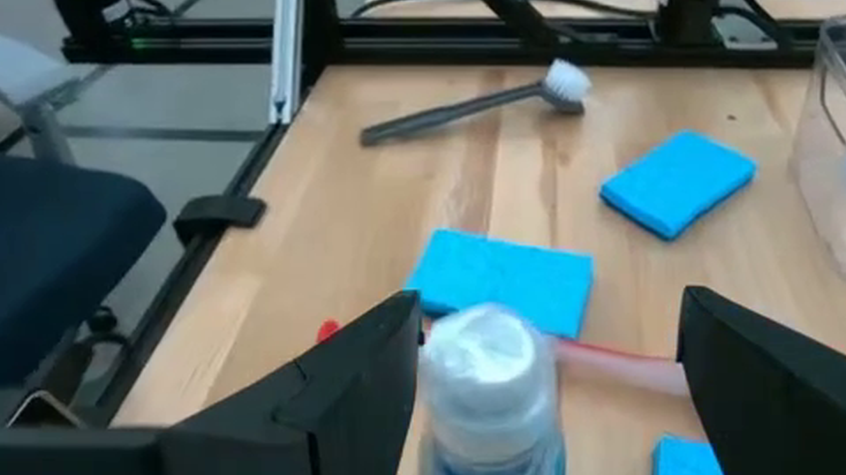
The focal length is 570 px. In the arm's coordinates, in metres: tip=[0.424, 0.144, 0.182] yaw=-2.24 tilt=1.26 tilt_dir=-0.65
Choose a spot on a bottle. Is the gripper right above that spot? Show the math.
Bottle: pixel (493, 447)
Spot straight below the gripper: (545, 373)
Gap right in the picture ≈ -0.012 m
Gap up in the picture ≈ -0.009 m
Picture right, in the arm's axes = (cos(yaw), sin(yaw)) = (cos(-2.24), sin(-2.24)) = (-0.620, -0.784)
Picture up, in the arm's axes = (-sin(yaw), cos(yaw)) = (0.784, -0.620)
Move = gap right × picture right + gap up × picture up = -0.012 × (-0.620, -0.784) + (-0.009) × (0.784, -0.620) = (0.000, 0.015) m
Target = tip + move = (0.424, 0.144) + (0.000, 0.015) = (0.424, 0.159) m
Distance to move = √(0.000² + 0.015²) = 0.015 m
Lined up (within 0.02 m)? 0.015 < 0.02, so yes
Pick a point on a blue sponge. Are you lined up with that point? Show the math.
Blue sponge: pixel (474, 271)
Spot straight below the gripper: (545, 373)
Gap right in the picture ≈ -0.031 m
Gap up in the picture ≈ 0.174 m
Picture right, in the arm's axes = (cos(yaw), sin(yaw)) = (cos(-2.24), sin(-2.24)) = (-0.620, -0.784)
Picture up, in the arm's axes = (-sin(yaw), cos(yaw)) = (0.784, -0.620)
Move = gap right × picture right + gap up × picture up = -0.031 × (-0.620, -0.784) + 0.174 × (0.784, -0.620) = (0.156, -0.084) m
Target = tip + move = (0.424, 0.144) + (0.156, -0.084) = (0.580, 0.060) m
Distance to move = √(0.156² + (-0.084)²) = 0.177 m
Lined up (within 0.02 m)? 0.177 ≥ 0.02, so no
